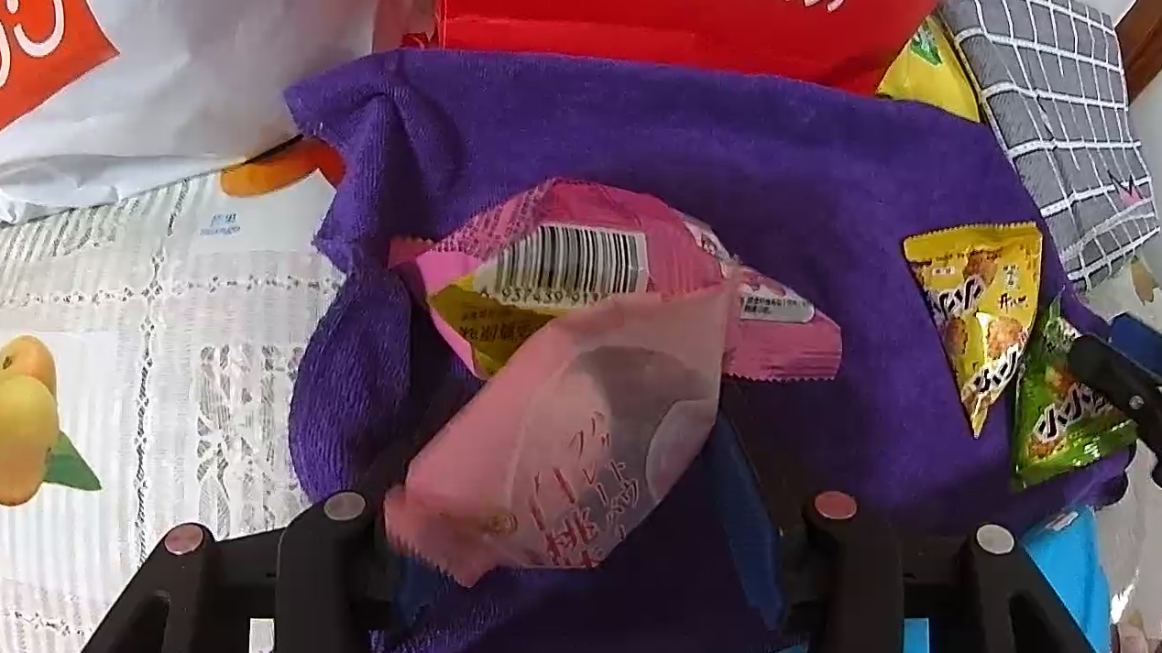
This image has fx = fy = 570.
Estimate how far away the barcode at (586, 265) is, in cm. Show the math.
Actual span ≈ 3.2 cm
Edges: (493, 262), (646, 267)
Apparent span = √((646 − 493)² + (267 − 262)²) = 153 px
Distance = focal length × actual span / apparent span = 570 × 3.2 / 153 = 11.9 cm
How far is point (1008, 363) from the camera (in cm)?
18.3
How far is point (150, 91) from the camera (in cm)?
13.1
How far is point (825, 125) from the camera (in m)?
0.25
